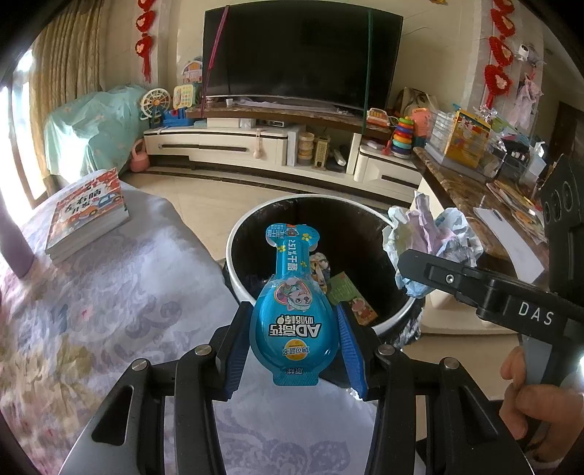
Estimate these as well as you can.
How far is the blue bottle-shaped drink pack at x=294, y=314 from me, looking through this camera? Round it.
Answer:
About 10 cm.
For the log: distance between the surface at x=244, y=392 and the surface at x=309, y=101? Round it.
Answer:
About 137 cm.
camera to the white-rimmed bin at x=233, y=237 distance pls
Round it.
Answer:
About 23 cm.
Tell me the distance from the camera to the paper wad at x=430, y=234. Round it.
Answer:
About 16 cm.
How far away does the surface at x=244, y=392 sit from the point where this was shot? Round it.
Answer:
About 15 cm.
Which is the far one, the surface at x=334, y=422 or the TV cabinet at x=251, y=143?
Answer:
The TV cabinet at x=251, y=143.
